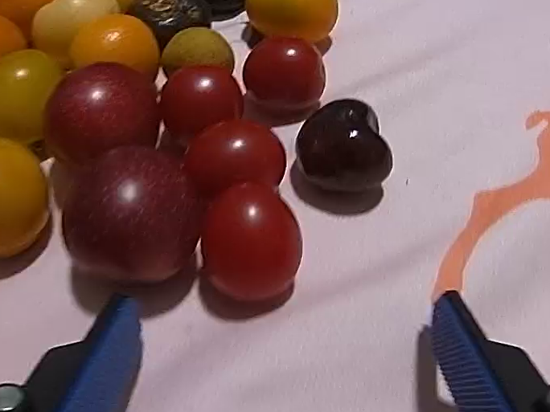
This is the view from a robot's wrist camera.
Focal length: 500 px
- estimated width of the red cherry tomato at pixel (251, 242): 26 millimeters.
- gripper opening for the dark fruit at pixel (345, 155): 27 millimeters.
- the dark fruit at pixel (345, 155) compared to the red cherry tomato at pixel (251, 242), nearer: The red cherry tomato.
